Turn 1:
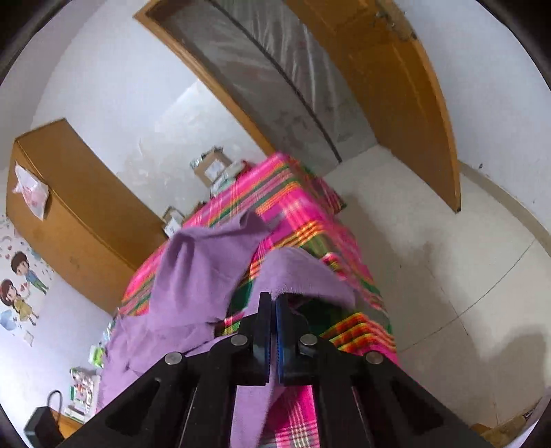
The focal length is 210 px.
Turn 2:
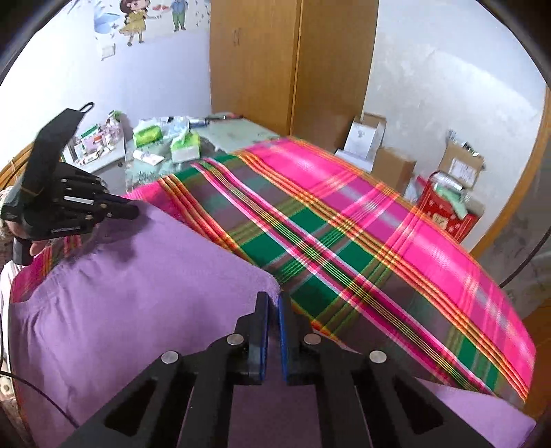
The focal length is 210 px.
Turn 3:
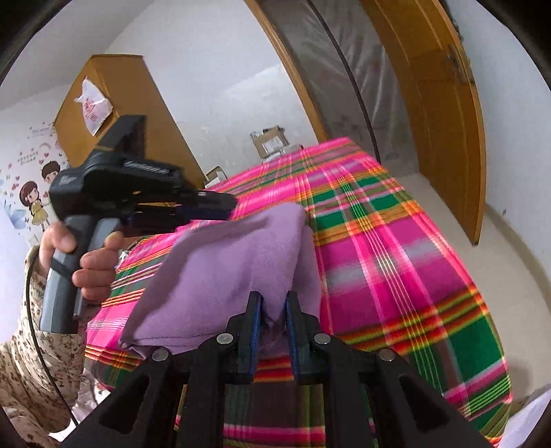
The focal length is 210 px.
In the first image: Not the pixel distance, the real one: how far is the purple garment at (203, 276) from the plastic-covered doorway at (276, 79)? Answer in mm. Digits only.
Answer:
1549
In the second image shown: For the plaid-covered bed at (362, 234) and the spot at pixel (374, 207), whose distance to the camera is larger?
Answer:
spot at pixel (374, 207)
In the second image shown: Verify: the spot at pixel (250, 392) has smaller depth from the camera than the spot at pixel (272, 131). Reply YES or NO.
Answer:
YES
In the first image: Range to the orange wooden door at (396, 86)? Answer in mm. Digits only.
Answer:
641
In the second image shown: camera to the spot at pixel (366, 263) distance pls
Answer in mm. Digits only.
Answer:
232
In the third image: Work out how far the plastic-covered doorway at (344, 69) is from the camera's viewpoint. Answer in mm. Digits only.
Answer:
1174
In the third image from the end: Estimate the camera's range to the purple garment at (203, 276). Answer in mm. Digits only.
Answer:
252
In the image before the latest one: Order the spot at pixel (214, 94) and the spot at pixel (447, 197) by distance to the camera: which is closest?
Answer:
spot at pixel (447, 197)
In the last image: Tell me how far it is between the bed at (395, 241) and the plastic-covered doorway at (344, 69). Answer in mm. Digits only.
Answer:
1729
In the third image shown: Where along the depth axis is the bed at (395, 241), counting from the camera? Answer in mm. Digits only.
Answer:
189
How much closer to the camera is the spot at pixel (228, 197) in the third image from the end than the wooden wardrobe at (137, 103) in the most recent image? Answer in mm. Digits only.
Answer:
445
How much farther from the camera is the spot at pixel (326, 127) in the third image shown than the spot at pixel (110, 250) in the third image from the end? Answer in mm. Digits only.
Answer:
524
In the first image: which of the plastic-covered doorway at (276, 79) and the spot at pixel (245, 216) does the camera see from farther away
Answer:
plastic-covered doorway at (276, 79)
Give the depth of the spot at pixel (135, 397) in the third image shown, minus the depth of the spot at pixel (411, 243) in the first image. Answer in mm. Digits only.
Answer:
-809
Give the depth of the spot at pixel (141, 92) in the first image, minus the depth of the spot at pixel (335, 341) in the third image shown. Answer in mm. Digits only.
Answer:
845
